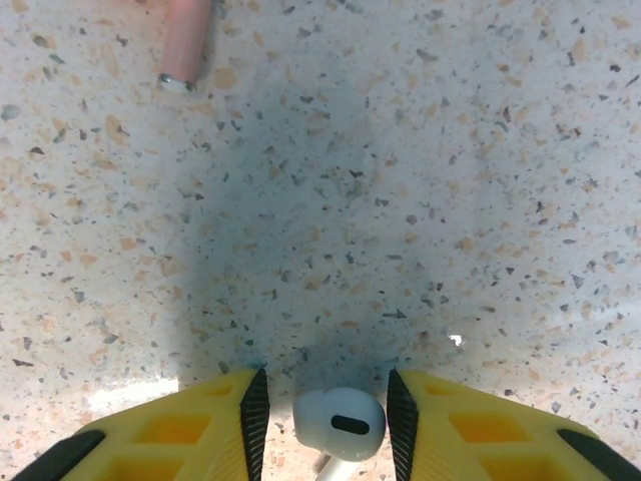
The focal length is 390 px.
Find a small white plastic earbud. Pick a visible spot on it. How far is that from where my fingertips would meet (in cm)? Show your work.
Where the fingertips would meet: at (327, 390), depth ≈ 9.3 cm
Small white plastic earbud: at (339, 423), depth ≈ 8.4 cm
Ahead = object depth - fingertip depth = 8.4 - 9.3 = -0.9 cm
Right of the fingertips ≈ 0.2 cm
Down from the fingertips ≈ 0.4 cm
Straight-line distance = √(ahead² + right² + down²) = √((-0.9)² + 0.2² + 0.4²) = 1.0 cm
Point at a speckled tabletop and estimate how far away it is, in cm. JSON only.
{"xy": [421, 199], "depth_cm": 8.5}
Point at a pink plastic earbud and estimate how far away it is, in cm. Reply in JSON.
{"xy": [185, 40], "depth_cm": 7.0}
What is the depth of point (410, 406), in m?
0.07
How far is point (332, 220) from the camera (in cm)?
8.5
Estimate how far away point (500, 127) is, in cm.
8.2
